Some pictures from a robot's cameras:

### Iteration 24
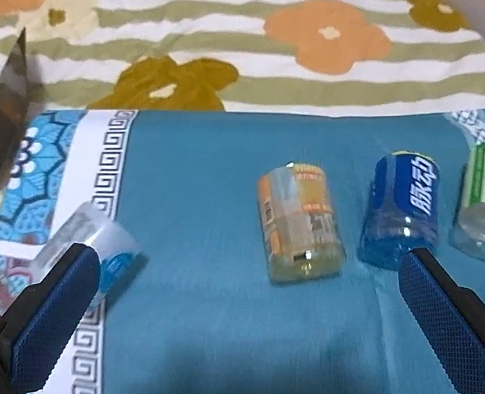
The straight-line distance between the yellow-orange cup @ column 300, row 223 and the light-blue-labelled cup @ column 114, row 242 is thirteen centimetres.

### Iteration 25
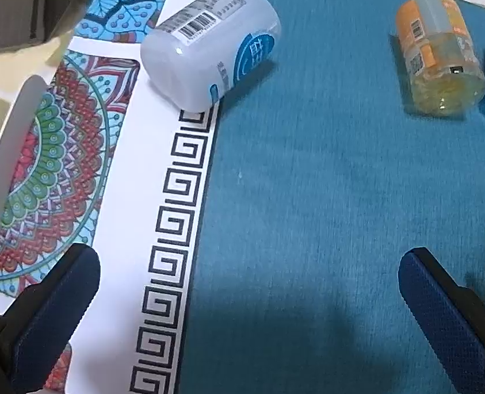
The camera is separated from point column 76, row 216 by twenty-one centimetres.

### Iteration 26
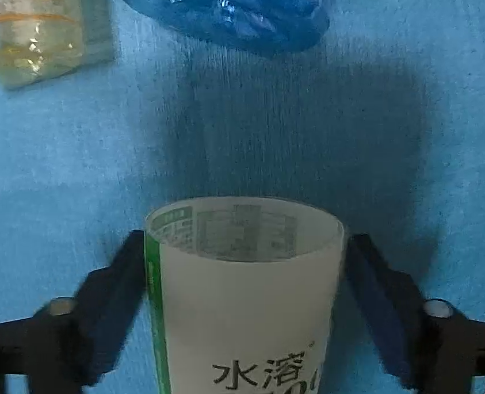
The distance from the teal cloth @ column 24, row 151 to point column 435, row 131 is eighteen centimetres.
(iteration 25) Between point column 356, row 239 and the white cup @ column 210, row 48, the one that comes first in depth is the white cup @ column 210, row 48.
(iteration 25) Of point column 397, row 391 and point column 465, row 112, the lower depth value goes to point column 397, row 391.
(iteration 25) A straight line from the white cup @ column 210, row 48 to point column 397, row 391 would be twenty-four centimetres long.
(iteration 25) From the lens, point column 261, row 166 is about twenty-two centimetres away.
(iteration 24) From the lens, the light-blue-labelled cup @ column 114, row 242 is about twenty-four centimetres away.
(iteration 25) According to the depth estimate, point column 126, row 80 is twenty-three centimetres from the camera.
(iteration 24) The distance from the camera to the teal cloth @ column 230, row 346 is twenty-six centimetres.
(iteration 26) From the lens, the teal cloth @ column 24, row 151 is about fourteen centimetres away.
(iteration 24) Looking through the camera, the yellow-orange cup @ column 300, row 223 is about twenty-five centimetres away.
